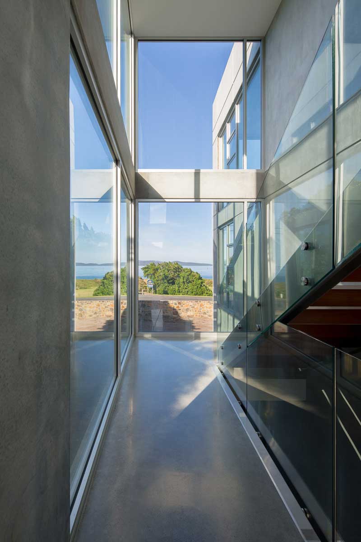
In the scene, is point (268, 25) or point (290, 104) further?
point (268, 25)

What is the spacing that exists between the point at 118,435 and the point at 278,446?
3.89ft

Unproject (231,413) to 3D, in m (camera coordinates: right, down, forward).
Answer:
(0.46, 1.27, 2.96)

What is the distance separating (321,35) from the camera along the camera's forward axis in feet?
13.1

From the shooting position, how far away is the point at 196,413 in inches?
116

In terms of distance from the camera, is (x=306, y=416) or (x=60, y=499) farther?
(x=306, y=416)

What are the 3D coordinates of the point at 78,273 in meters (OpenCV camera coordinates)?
(-0.60, 0.01, 1.97)

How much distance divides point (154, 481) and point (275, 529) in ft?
2.38

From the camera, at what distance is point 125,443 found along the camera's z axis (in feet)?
8.02

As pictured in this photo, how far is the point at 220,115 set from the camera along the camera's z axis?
20.9ft

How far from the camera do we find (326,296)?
8.14 feet

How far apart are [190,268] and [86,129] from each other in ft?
14.1

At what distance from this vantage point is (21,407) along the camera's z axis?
37.1 inches

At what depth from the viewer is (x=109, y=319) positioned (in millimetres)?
3062

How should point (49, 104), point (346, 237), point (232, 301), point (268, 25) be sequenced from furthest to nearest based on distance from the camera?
1. point (268, 25)
2. point (232, 301)
3. point (346, 237)
4. point (49, 104)

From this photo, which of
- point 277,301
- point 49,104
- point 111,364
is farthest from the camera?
point 111,364

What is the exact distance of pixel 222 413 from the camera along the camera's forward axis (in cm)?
297

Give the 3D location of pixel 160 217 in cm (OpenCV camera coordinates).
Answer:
(-37, -99, 623)

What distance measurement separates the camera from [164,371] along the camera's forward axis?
4168 millimetres

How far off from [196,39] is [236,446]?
22.0 ft

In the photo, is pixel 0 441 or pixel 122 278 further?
pixel 122 278

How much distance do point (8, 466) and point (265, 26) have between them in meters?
7.21

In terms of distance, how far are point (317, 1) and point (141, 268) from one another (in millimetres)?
4587
